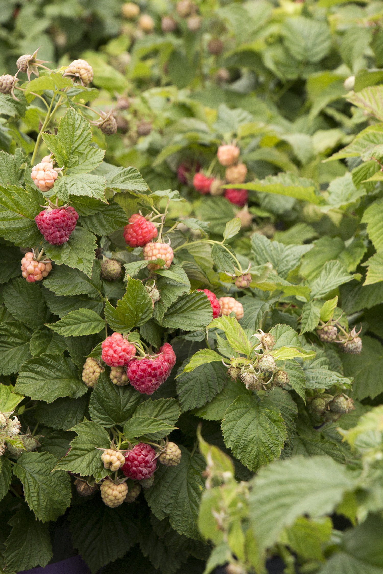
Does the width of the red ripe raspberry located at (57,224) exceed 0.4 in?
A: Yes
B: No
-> A: Yes
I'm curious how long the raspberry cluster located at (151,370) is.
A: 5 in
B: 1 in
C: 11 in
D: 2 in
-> B: 1 in
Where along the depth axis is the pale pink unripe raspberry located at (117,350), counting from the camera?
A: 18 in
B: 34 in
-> A: 18 in
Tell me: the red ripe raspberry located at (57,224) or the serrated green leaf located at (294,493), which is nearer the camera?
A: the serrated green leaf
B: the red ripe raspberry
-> A: the serrated green leaf
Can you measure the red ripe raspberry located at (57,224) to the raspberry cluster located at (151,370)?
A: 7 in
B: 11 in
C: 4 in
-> C: 4 in
